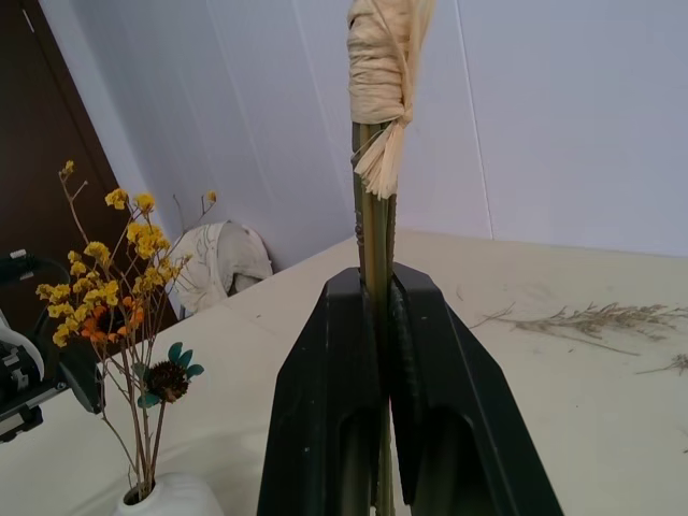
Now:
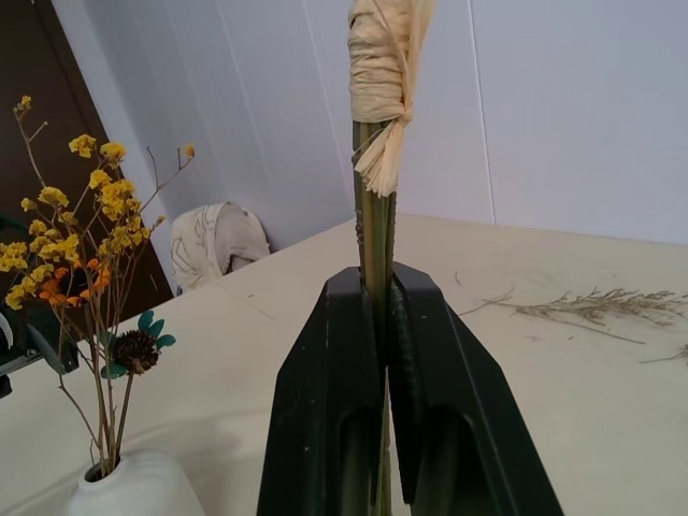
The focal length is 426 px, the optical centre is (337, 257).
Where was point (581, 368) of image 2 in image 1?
[580, 380]
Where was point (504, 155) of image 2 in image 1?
[499, 173]
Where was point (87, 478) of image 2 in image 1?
[125, 501]
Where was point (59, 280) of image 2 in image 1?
[98, 317]
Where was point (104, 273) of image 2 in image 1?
[138, 310]
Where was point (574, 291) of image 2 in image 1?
[572, 306]
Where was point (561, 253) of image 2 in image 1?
[558, 267]
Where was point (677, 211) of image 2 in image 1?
[666, 225]
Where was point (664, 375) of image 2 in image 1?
[659, 386]
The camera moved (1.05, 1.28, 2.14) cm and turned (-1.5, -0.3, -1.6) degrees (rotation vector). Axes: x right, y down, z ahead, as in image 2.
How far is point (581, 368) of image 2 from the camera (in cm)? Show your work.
Same point in image 1: (580, 380)
Lens distortion: small
Without the rotation = (580, 380) rotated by (1.5, 0.3, 1.6) degrees = (578, 375)
Disparity in y = 375 − 368 = 7 px, too small to triangulate
Estimated depth ≈ 35.8 cm
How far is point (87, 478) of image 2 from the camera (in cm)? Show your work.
Same point in image 1: (125, 501)
Lens distortion: small
Without the rotation = (125, 501) rotated by (1.5, 0.3, 1.6) degrees = (124, 480)
Disparity in x = 124 − 87 = 37 px
Pixels from centre = 124 − 337 = -213 px
Depth = (focal length × move right − pixels from centre × move ahead) ÷ disparity = (426 × 1.05 − (-213) × 2.14) ÷ 37 = (447.3 − (-455.82)) ÷ 37 = 903.12 ÷ 37 = 24.4 cm
